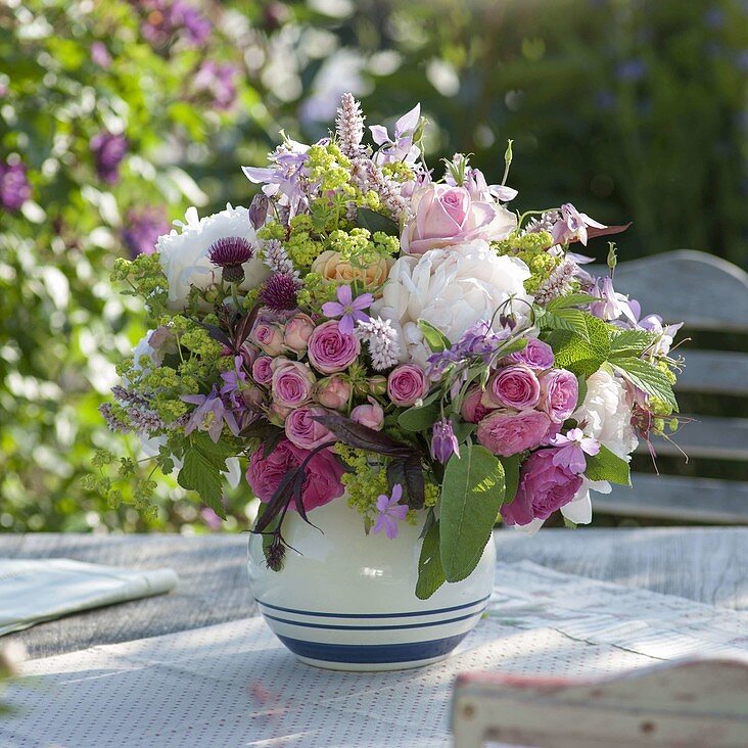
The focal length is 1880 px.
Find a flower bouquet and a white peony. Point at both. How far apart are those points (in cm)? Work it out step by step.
Flower bouquet: at (386, 382), depth ≈ 131.1 cm
White peony: at (449, 292), depth ≈ 130.4 cm
Offset across the image ≈ 7.6 cm
Depth offset = 131.1 - 130.4 = 0.7 cm
Total distance = sqrt(offset across the image^2 + depth offset^2) = sqrt(7.6^2 + 0.7^2) = 7.6 cm
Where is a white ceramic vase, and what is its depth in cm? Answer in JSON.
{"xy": [361, 595], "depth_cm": 137.8}
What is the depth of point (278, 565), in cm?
139.4
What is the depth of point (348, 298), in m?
1.301
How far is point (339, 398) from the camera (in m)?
1.309
